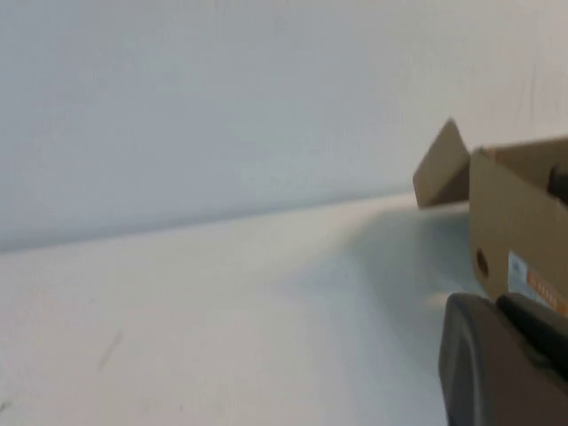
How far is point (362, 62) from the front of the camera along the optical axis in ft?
2.391

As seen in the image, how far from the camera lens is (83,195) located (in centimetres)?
76.2

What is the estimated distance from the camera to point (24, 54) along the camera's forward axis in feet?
2.253

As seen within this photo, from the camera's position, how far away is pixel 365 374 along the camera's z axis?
1.359ft

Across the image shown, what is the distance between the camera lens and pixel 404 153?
0.783 meters

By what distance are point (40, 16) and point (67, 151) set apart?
172 mm

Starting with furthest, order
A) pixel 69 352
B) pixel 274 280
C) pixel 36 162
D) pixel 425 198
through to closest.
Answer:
pixel 36 162, pixel 425 198, pixel 274 280, pixel 69 352

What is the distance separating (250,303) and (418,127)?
0.391 m

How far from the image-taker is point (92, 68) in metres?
0.702

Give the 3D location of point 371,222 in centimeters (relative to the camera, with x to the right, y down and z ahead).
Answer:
(11.4, -0.3, 67.9)

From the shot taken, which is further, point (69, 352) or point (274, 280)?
point (274, 280)

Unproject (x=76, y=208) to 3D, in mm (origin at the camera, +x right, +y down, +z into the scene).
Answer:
(-290, -23, 768)

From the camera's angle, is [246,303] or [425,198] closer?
[246,303]

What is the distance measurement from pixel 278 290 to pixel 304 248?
0.314 feet

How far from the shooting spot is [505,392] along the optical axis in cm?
7.3

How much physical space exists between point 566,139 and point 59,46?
0.593m

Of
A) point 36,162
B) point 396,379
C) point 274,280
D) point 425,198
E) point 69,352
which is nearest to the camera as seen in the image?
point 396,379

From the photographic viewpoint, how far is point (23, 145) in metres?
0.731

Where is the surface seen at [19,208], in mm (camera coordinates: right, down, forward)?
(-366, -23, 761)

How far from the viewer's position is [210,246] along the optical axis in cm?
67.8

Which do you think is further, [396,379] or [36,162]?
[36,162]

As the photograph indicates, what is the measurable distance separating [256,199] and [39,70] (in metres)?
0.329

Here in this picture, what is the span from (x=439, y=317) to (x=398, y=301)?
44 mm
